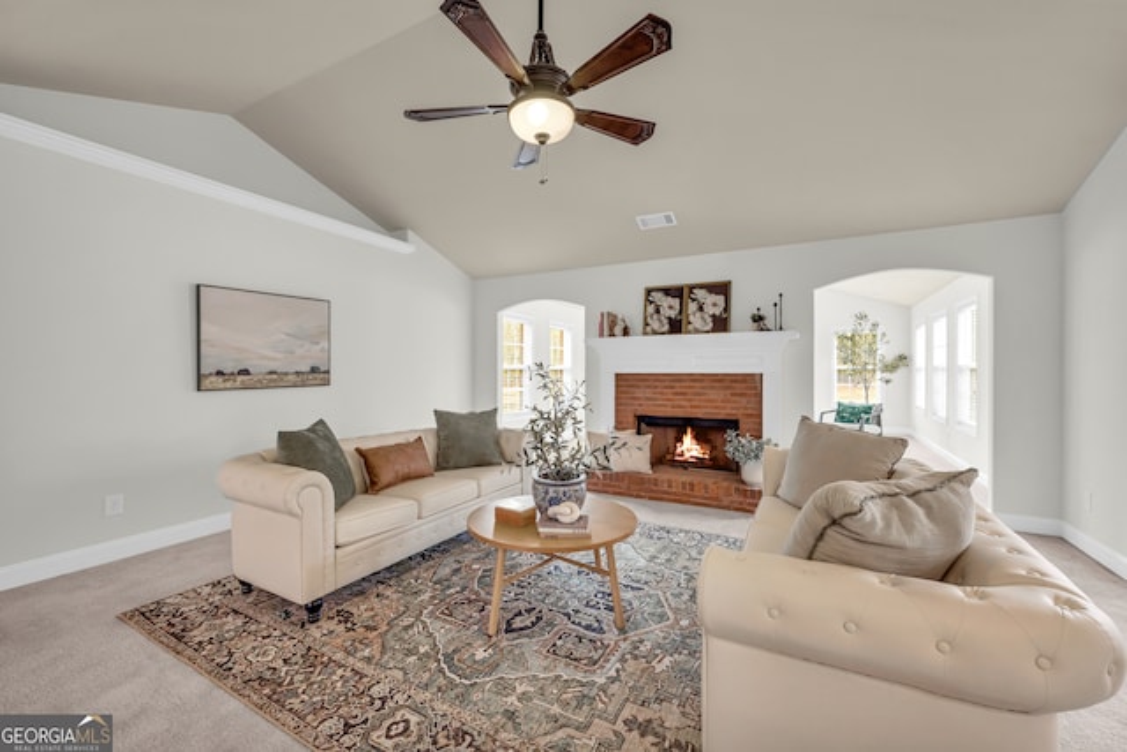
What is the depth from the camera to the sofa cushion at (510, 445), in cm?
401.6
